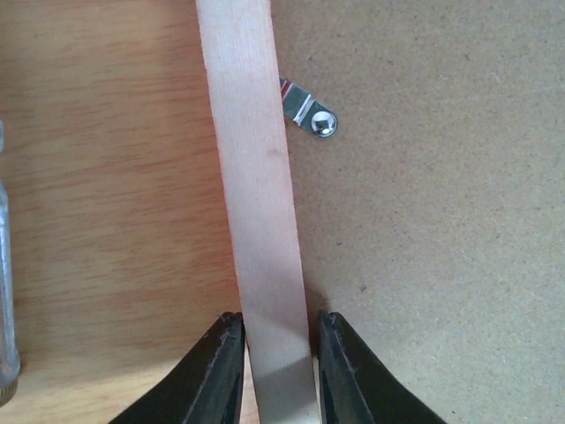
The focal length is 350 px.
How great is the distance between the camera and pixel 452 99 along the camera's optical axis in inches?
3.86

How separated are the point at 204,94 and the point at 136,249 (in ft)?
0.155

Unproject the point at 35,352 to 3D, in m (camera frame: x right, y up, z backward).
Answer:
(-0.069, -0.041, -0.097)

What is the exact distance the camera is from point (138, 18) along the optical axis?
3.46 inches

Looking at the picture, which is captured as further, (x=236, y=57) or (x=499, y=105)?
(x=499, y=105)

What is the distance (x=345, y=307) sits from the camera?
10.5 cm

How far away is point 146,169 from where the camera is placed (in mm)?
94

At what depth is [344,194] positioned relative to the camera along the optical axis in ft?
0.333

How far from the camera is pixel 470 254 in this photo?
0.353 feet

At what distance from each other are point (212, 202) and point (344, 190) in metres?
0.039

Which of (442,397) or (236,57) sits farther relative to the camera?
(442,397)

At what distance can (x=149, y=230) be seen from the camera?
0.097m

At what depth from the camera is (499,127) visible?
3.95 inches

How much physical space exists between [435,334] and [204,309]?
73 millimetres

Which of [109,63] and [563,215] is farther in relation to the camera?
[563,215]

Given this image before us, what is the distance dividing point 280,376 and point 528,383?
0.292ft

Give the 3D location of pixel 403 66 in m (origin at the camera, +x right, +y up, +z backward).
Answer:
(0.034, 0.040, -0.096)

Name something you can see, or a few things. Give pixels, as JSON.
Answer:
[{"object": "clear tube", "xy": [4, 291]}]
